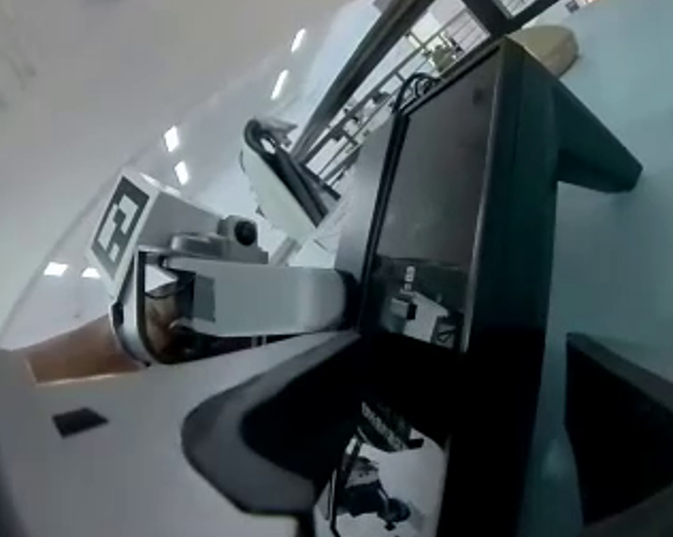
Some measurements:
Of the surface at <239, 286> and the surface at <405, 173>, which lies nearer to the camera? The surface at <405, 173>
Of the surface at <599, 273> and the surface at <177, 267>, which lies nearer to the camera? The surface at <599, 273>
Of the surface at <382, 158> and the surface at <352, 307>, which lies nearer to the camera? The surface at <382, 158>
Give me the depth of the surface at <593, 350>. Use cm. 6.6 cm
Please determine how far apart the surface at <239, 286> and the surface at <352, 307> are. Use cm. 5.6 cm
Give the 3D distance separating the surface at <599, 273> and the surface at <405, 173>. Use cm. 9.7 cm
